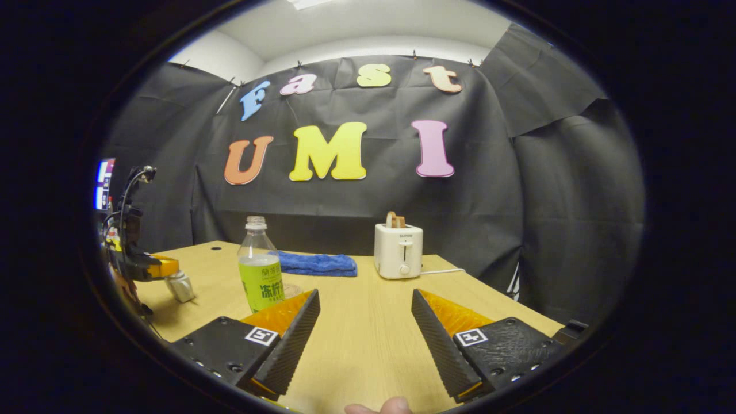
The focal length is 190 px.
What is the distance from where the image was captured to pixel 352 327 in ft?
0.839

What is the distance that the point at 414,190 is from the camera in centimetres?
71.9

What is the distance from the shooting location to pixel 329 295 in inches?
15.00

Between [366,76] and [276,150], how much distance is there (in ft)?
2.416

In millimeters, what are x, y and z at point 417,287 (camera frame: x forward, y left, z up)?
(431, -123, -224)

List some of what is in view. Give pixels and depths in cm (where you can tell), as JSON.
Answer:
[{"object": "green-labelled water bottle", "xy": [260, 276]}, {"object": "small white teapot", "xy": [180, 286]}, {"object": "white toaster", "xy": [398, 250], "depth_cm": 48.8}, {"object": "folded blue towel", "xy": [315, 264], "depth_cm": 52.8}]

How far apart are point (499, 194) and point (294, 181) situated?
91.6cm

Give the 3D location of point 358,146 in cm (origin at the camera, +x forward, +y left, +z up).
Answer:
(76.6, 4.9, 32.7)

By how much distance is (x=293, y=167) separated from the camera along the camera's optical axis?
0.786m

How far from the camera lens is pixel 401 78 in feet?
2.638

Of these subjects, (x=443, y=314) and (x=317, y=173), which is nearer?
(x=443, y=314)

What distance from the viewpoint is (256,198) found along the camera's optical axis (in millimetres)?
781

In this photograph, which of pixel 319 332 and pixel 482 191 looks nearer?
pixel 319 332

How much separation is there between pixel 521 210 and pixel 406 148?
62.6cm

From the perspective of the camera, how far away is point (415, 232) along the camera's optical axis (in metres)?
0.487

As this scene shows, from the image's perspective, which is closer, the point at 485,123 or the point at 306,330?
the point at 306,330

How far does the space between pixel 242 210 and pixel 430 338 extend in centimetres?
98.2

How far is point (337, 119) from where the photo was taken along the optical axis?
800mm
